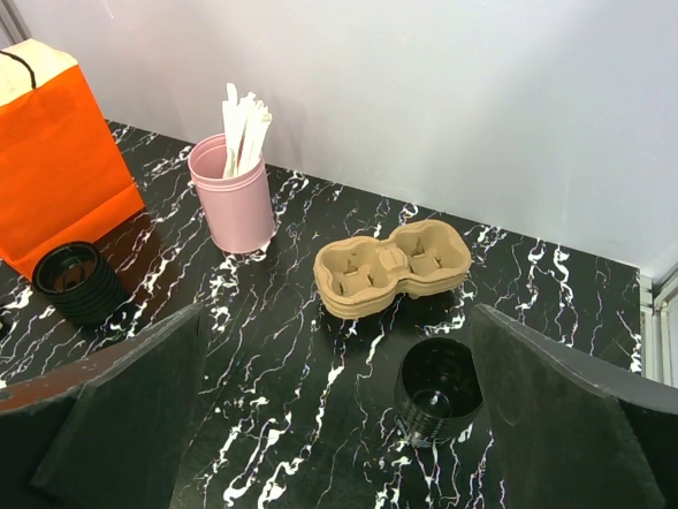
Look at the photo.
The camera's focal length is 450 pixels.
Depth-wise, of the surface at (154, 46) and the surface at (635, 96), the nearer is the surface at (635, 96).
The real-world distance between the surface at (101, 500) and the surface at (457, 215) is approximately 748 mm.
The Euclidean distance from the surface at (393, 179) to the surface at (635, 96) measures 364 mm.
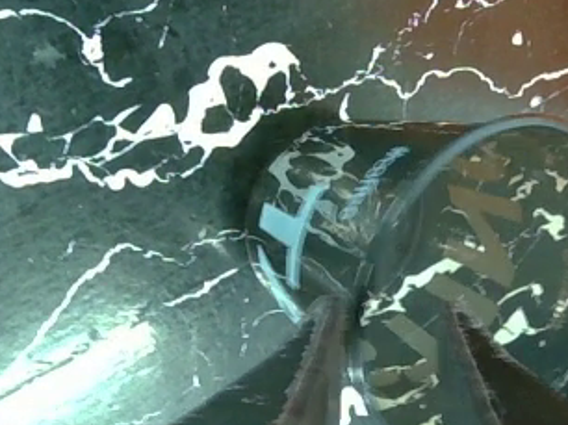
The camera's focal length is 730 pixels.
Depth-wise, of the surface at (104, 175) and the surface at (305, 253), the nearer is the surface at (305, 253).
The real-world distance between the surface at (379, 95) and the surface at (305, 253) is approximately 85 mm.
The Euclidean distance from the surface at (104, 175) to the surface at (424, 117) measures 110 mm.
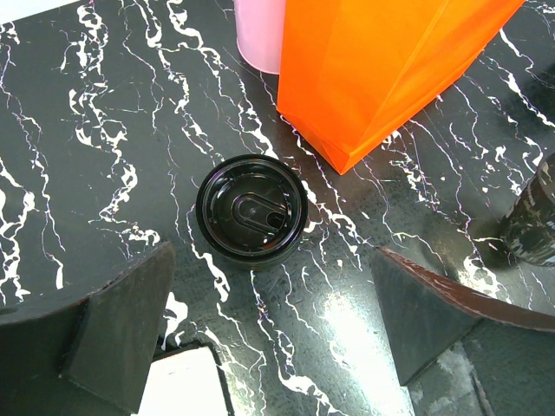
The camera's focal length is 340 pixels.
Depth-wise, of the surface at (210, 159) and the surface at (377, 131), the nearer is the surface at (377, 131).
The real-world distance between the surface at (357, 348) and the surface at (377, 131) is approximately 211 mm.
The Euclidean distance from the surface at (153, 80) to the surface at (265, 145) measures 160 mm.
